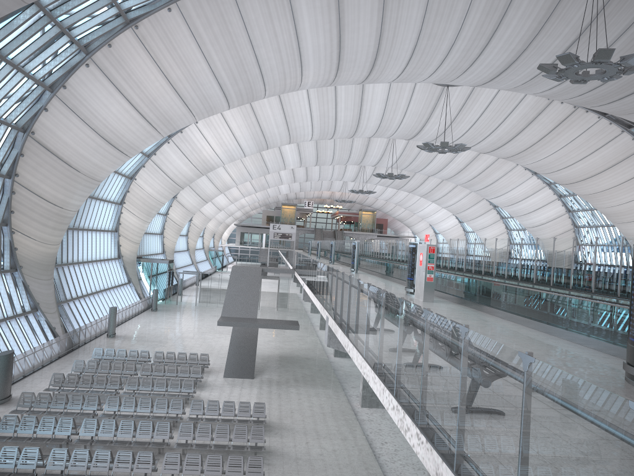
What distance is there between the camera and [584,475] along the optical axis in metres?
2.38

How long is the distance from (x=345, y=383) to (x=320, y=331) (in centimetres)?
1560

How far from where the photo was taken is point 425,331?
490 centimetres

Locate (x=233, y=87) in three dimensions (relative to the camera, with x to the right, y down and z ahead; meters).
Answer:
(-4.34, -7.77, 28.41)

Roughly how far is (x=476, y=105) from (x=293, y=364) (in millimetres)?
26350

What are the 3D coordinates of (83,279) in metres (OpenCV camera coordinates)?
(-15.32, 2.74, 36.00)

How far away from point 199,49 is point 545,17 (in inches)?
643

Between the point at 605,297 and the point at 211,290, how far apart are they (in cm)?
4274

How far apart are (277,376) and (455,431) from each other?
23.5 metres

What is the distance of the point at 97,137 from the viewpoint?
2683cm

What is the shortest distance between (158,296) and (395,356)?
48.0m

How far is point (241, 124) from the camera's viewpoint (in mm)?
43442

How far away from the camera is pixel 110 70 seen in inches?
959

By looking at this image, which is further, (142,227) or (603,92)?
(142,227)

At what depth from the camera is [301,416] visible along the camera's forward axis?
20846 millimetres

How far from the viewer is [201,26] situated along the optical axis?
2408 cm

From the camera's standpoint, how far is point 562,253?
14495mm

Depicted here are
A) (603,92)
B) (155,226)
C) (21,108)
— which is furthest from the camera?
(155,226)

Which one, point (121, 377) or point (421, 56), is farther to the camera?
point (421, 56)

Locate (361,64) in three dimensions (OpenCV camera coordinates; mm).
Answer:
(2397, -9274, 29319)

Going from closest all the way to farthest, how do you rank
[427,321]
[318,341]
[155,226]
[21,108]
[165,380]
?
[427,321] → [165,380] → [21,108] → [318,341] → [155,226]

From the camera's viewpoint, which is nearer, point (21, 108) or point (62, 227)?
point (21, 108)

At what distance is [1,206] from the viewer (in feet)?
84.1
